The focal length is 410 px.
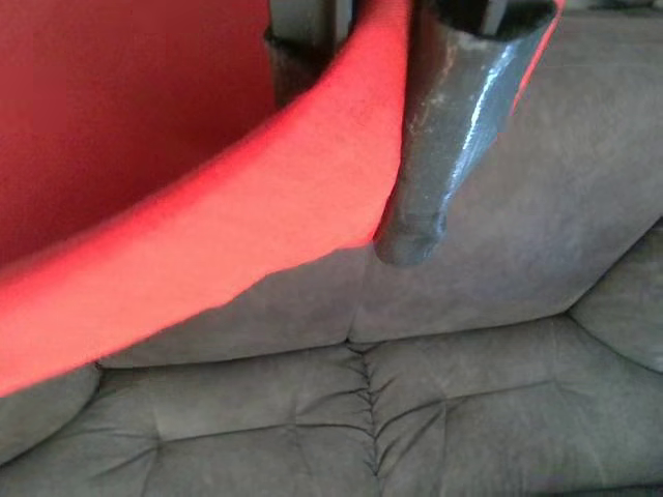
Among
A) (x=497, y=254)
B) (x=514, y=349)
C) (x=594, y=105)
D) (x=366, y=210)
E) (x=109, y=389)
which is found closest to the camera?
(x=366, y=210)

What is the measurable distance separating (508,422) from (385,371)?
0.817 feet

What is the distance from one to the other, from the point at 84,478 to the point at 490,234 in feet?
2.422

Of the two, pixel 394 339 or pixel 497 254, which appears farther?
pixel 394 339

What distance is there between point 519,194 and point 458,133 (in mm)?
536

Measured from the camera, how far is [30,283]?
0.066 meters

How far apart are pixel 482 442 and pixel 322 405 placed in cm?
30.7

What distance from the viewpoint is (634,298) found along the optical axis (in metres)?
0.751

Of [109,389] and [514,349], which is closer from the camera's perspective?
[109,389]

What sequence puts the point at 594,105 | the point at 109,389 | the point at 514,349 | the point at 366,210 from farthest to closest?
1. the point at 514,349
2. the point at 109,389
3. the point at 594,105
4. the point at 366,210

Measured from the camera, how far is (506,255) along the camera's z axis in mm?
621

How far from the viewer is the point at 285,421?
741 millimetres

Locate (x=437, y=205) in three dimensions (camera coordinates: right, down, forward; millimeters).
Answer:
(18, -8, 70)

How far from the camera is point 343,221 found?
0.066 meters

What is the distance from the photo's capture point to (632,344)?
814 mm

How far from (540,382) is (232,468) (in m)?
0.606

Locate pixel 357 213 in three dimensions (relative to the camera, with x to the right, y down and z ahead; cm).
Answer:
(0.4, -0.6, 6.6)

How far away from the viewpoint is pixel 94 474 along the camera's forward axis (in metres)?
0.653

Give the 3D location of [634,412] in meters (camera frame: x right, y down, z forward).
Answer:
(0.593, 0.314, 0.794)

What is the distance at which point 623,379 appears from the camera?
2.672 ft

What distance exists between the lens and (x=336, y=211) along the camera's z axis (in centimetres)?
6.4

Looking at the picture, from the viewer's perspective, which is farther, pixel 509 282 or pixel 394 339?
pixel 394 339

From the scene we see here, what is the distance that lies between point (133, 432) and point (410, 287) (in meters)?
0.530
